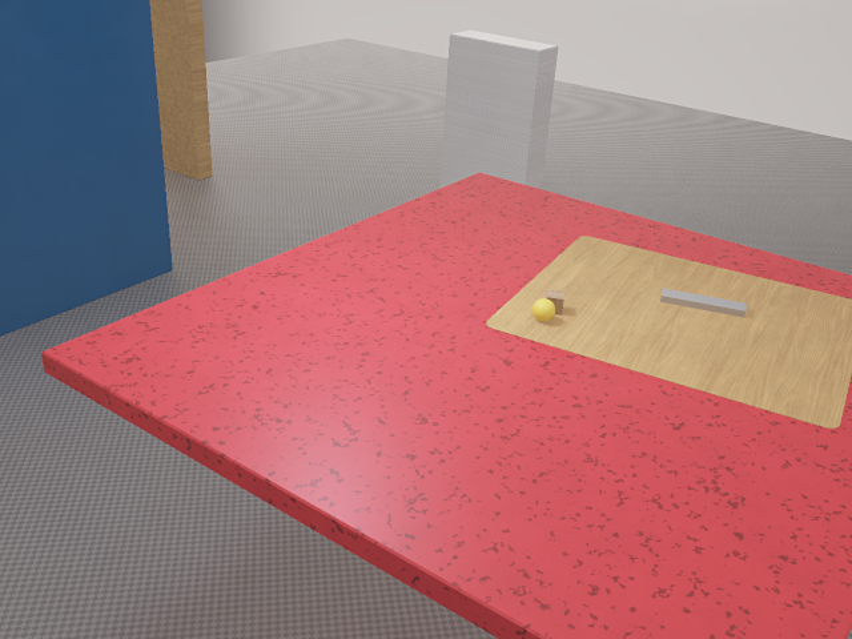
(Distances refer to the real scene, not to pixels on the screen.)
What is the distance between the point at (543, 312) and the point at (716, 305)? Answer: 250 mm
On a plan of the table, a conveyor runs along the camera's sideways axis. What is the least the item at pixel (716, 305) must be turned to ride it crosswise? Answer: 73 degrees
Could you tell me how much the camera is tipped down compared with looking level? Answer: 28 degrees
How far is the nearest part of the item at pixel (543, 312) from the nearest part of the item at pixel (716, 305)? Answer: 170 mm
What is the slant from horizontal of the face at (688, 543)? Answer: 0 degrees
